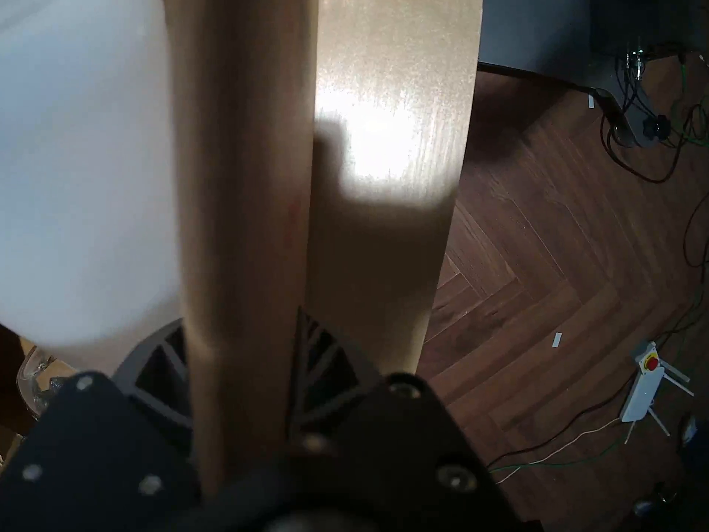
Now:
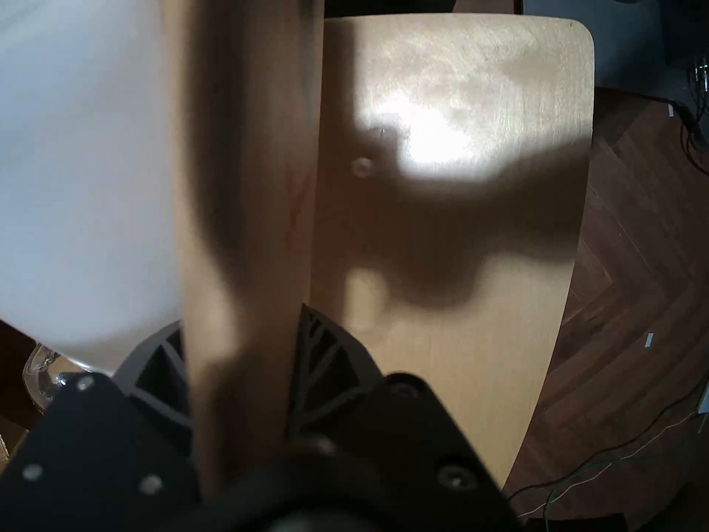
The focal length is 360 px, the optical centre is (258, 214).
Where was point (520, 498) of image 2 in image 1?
hidden
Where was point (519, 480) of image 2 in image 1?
hidden
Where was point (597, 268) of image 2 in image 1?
[498, 261]
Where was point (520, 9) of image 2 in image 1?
out of view
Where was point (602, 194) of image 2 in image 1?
[506, 184]
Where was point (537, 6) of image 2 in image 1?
out of view
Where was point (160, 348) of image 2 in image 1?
on the gripper
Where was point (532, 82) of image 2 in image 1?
out of view
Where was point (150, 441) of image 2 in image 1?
on the gripper
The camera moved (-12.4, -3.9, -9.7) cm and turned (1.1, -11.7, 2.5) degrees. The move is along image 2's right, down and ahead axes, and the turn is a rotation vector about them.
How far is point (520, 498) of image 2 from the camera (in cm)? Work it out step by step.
In image 1: hidden, so can't triangulate
Depth ≈ 101.1 cm
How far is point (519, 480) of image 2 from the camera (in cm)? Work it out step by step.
In image 1: hidden, so can't triangulate
Depth ≈ 101.6 cm
